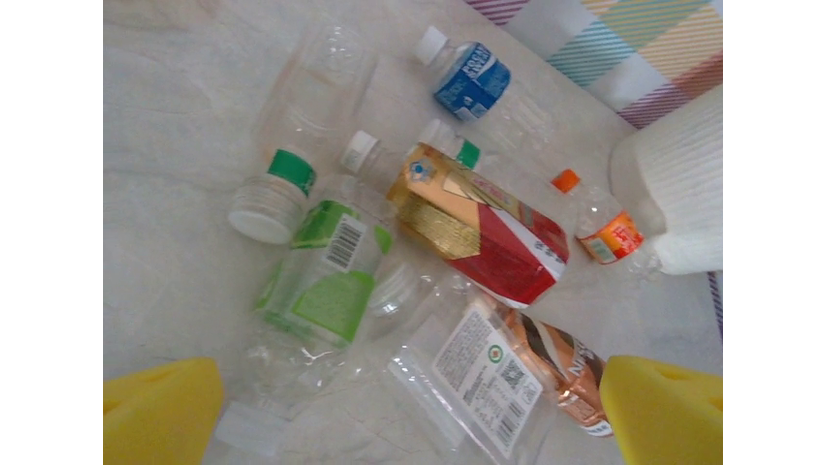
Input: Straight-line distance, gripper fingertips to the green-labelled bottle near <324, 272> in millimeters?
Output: 128 millimeters.
